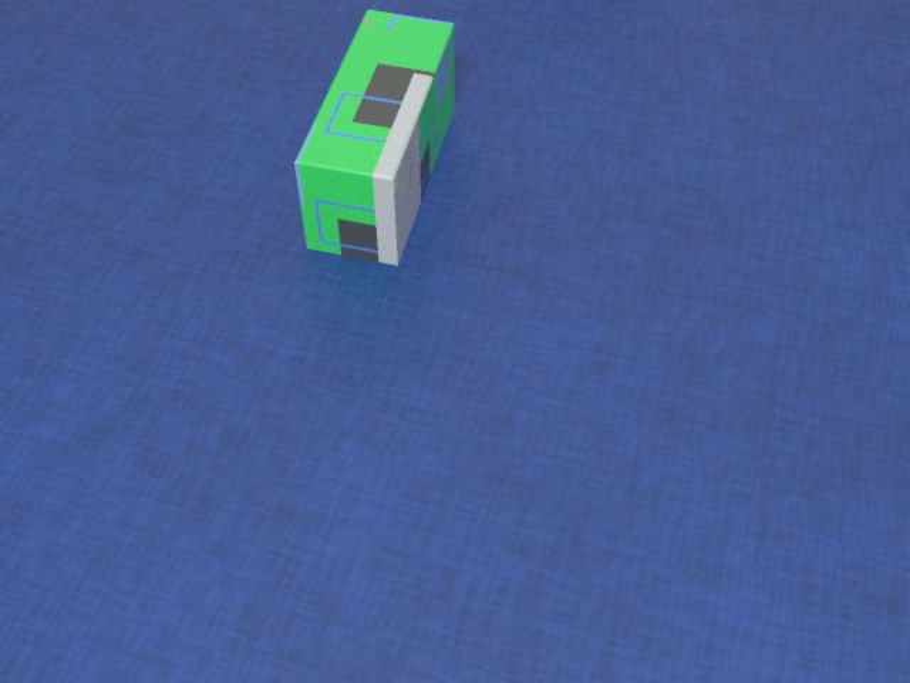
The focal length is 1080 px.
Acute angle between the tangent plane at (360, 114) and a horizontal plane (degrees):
0 deg
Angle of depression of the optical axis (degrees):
53 deg
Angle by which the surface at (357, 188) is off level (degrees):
90 deg
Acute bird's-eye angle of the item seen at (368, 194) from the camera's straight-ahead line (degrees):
13 deg
